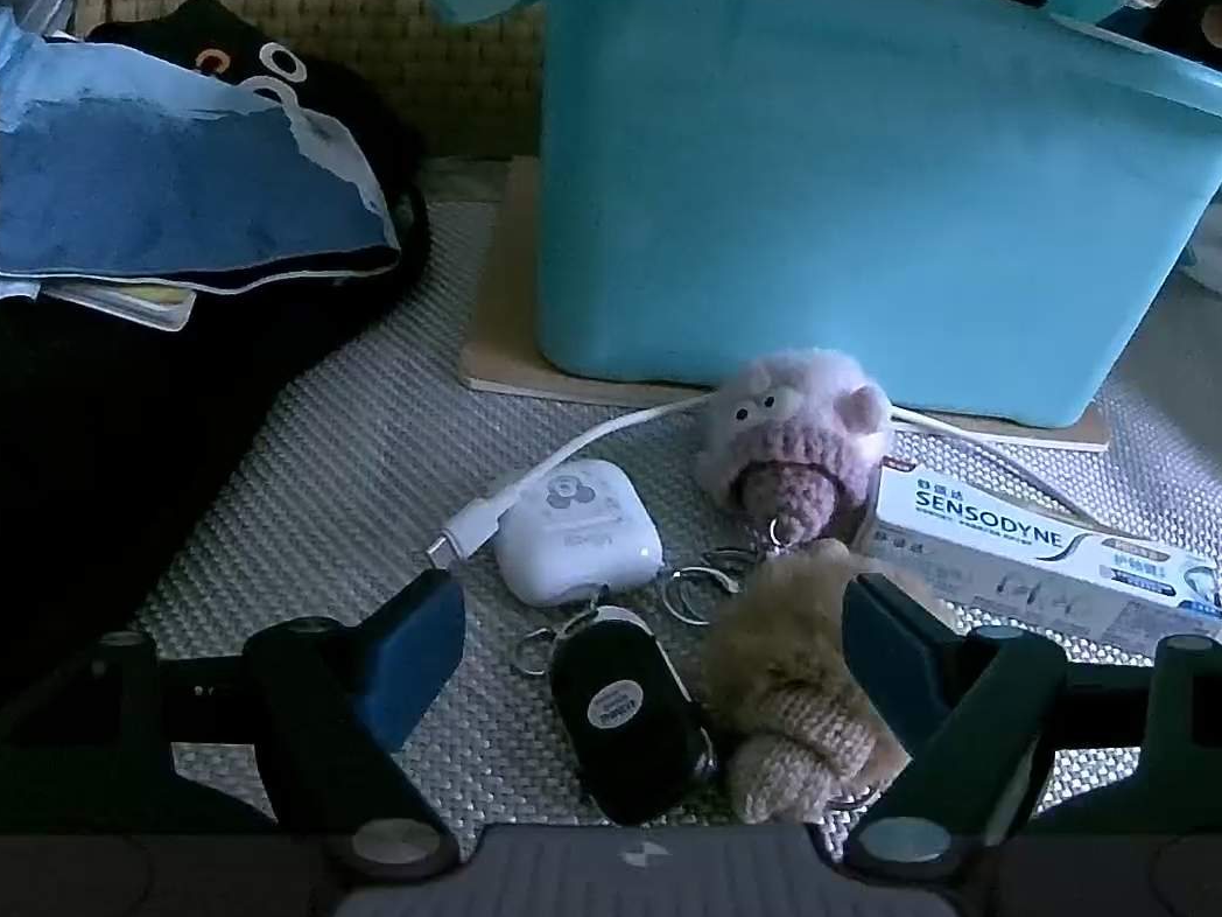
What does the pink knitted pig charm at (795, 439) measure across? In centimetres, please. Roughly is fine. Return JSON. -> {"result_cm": 5}
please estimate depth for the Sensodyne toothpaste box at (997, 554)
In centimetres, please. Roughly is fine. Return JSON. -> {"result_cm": 23}
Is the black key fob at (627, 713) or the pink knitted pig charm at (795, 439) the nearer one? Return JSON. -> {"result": "black key fob"}
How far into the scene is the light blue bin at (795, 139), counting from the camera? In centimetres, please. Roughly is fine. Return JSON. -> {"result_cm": 24}
